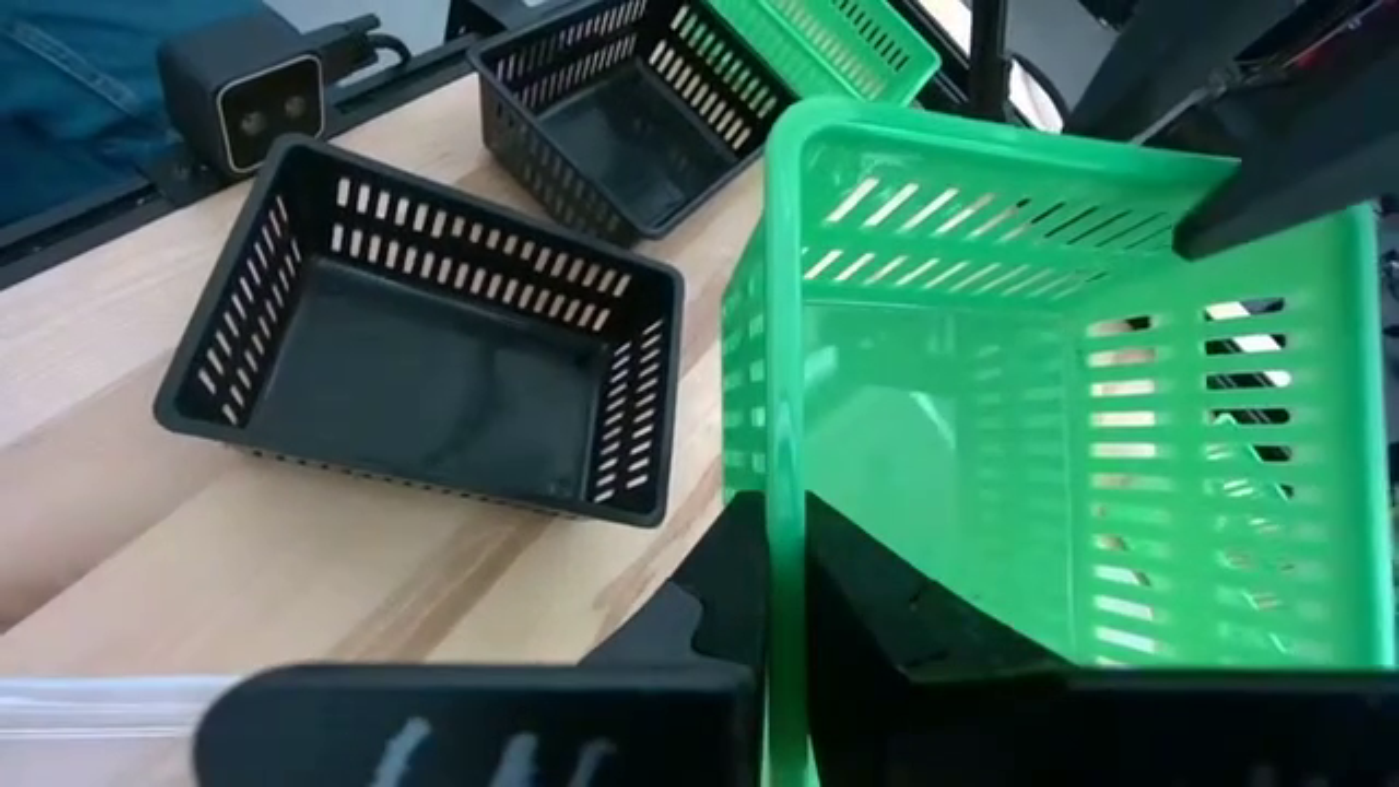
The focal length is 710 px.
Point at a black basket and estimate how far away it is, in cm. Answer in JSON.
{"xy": [429, 346], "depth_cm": 28.5}
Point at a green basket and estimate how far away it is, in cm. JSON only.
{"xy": [877, 66], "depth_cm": 46.9}
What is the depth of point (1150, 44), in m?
0.122
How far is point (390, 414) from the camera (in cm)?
26.8
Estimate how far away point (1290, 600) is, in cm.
13.5
